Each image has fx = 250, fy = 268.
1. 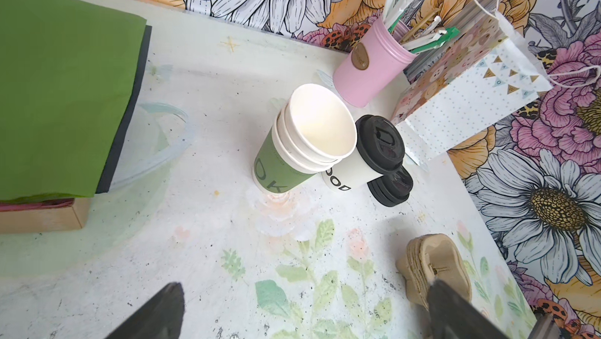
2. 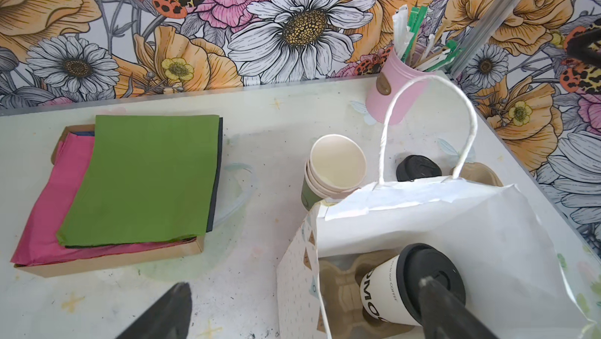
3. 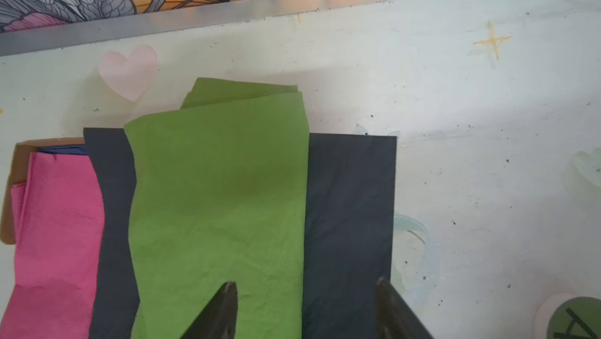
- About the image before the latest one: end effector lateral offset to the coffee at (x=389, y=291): Right: 10.1cm.
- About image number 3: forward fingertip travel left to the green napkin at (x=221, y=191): 6.9cm.
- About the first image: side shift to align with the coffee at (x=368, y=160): Right: 8.6cm.
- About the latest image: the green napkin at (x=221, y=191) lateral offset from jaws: Left: 5.2cm.
